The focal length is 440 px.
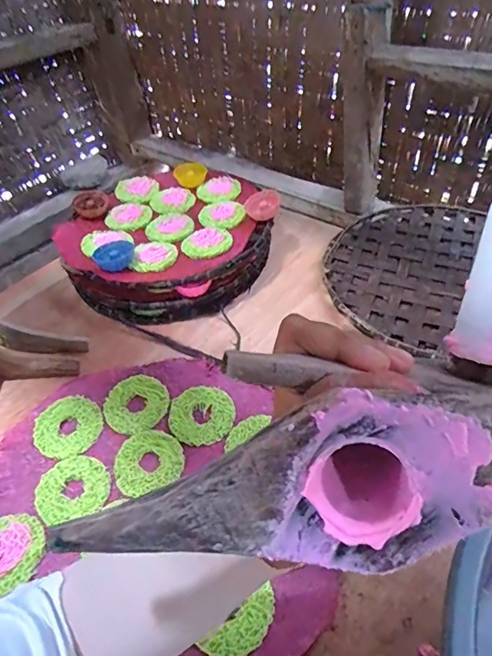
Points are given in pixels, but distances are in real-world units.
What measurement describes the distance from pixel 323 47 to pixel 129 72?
629mm

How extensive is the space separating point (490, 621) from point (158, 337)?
1.648ft

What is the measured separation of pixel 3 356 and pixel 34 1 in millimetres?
890

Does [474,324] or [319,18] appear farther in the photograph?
[319,18]

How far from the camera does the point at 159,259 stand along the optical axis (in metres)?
0.692

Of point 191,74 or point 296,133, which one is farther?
point 191,74

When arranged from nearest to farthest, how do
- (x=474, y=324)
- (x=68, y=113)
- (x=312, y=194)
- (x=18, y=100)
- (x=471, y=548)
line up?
(x=474, y=324) → (x=471, y=548) → (x=312, y=194) → (x=18, y=100) → (x=68, y=113)

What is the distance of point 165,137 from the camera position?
1294 mm

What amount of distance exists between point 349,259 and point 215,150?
598 mm

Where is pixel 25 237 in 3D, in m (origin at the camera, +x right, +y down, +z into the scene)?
(-0.550, -0.227, 1.111)

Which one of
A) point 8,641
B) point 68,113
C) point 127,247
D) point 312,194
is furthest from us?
point 68,113

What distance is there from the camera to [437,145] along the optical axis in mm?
838

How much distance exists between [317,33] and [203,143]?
1.385 feet

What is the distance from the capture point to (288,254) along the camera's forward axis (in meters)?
0.795

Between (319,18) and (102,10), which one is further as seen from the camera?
(102,10)

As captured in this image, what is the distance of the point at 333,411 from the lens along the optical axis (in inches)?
6.35

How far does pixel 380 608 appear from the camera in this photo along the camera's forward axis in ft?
1.357

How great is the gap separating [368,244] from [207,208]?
29.0cm

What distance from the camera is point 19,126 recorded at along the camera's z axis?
1.134 m

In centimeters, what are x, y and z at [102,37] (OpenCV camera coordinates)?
(-36.4, -73.5, 112.7)

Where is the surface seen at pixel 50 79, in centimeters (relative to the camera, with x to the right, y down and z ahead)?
(-49.4, -63.0, 112.8)

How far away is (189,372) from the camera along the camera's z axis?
0.604 m

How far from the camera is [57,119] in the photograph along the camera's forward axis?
48.84 inches
